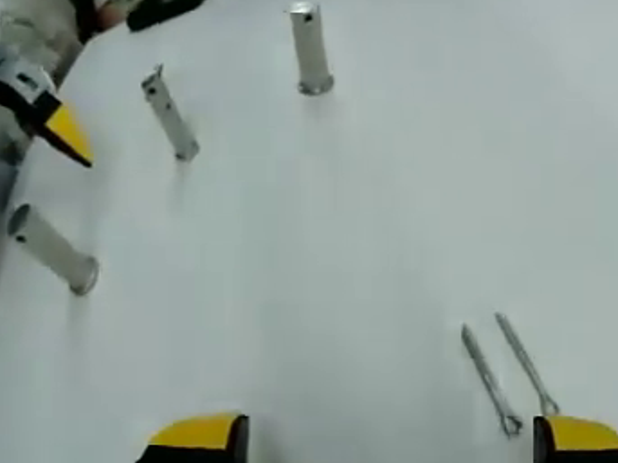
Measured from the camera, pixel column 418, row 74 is 25 centimeters away.
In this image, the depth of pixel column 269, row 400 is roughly 15 centimeters.
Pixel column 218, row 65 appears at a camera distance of 30 centimeters.
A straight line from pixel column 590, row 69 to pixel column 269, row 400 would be 33 centimeters long.
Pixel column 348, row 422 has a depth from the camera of 14 centimeters.
